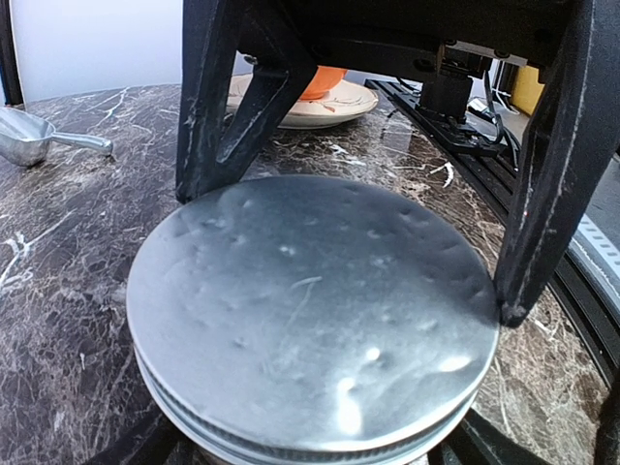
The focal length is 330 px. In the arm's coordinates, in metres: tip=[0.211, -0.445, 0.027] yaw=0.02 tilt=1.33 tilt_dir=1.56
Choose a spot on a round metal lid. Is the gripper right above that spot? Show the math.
Round metal lid: pixel (311, 314)
Where the gripper would land: (309, 410)
Offset right in the image ≈ -0.005 m
Offset up in the image ≈ -0.002 m
Image right, in the arm's axes = (cos(yaw), sin(yaw)) = (cos(0.02), sin(0.02)) = (1.000, 0.020)
Image up, in the arm's axes = (-sin(yaw), cos(yaw)) = (-0.020, 1.000)
Move = offset right * image right + offset up * image up = -0.005 * (1.000, 0.020) + (-0.002) * (-0.020, 1.000) = (-0.005, -0.002) m
Goal = tip + move = (0.211, -0.445) + (-0.005, -0.002) = (0.206, -0.447) m
Distance to move = sqrt((-0.005)^2 + (-0.002)^2) = 0.005 m
Lined up (within 0.02 m)? 0.005 < 0.02, so yes
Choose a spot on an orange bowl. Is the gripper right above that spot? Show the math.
Orange bowl: pixel (327, 77)
Where the gripper would land: (309, 410)
Offset right in the image ≈ 0.026 m
Offset up in the image ≈ 0.338 m
Image right, in the arm's axes = (cos(yaw), sin(yaw)) = (cos(0.02), sin(0.02)) = (1.000, 0.020)
Image up, in the arm's axes = (-sin(yaw), cos(yaw)) = (-0.020, 1.000)
Move = offset right * image right + offset up * image up = 0.026 * (1.000, 0.020) + 0.338 * (-0.020, 1.000) = (0.019, 0.339) m
Goal = tip + move = (0.211, -0.445) + (0.019, 0.339) = (0.230, -0.106) m
Distance to move = sqrt(0.019^2 + 0.339^2) = 0.340 m
Lined up (within 0.02 m)? 0.340 >= 0.02, so no
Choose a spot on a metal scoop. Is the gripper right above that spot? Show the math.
Metal scoop: pixel (26, 135)
Where the gripper would land: (309, 410)
Offset right in the image ≈ -0.268 m
Offset up in the image ≈ 0.203 m
Image right, in the arm's axes = (cos(yaw), sin(yaw)) = (cos(0.02), sin(0.02)) = (1.000, 0.020)
Image up, in the arm's axes = (-sin(yaw), cos(yaw)) = (-0.020, 1.000)
Move = offset right * image right + offset up * image up = -0.268 * (1.000, 0.020) + 0.203 * (-0.020, 1.000) = (-0.272, 0.198) m
Goal = tip + move = (0.211, -0.445) + (-0.272, 0.198) = (-0.061, -0.247) m
Distance to move = sqrt((-0.272)^2 + 0.198^2) = 0.336 m
Lined up (within 0.02 m)? 0.336 >= 0.02, so no
